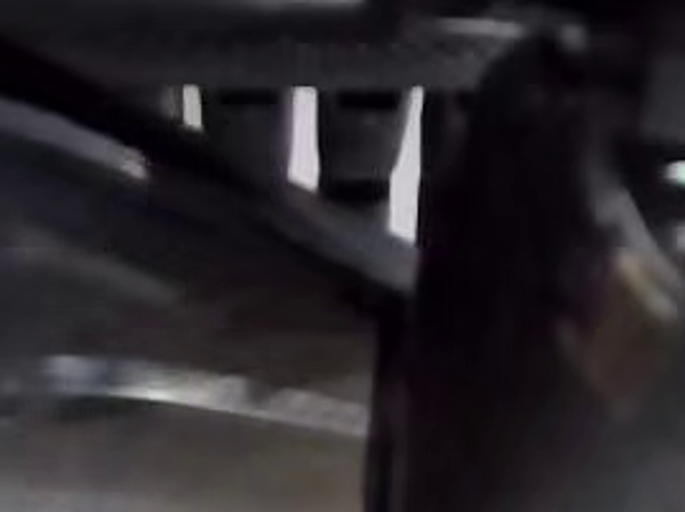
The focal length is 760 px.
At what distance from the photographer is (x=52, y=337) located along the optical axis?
0.09 metres

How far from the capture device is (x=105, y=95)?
0.08 meters

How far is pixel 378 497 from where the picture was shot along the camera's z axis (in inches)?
3.67

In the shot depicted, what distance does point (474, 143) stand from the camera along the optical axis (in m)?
0.06

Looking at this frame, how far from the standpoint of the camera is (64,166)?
0.257 feet

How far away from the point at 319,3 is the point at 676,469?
4.1 centimetres

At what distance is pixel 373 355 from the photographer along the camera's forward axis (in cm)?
10.1

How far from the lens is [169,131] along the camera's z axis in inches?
3.27

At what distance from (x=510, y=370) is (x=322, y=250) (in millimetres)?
38

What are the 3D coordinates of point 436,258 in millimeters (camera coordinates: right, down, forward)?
(9, 0, 71)

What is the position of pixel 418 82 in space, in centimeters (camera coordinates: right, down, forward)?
(0.7, -1.5, 6.5)

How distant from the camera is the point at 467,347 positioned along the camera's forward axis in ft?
0.21

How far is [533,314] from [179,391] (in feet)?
0.20

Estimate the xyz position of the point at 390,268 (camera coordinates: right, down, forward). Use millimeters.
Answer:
(6, 2, 95)

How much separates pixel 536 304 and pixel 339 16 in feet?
0.08

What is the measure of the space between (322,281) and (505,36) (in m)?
0.04

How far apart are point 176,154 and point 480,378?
4.2cm

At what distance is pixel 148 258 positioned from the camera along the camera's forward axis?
8.9 centimetres
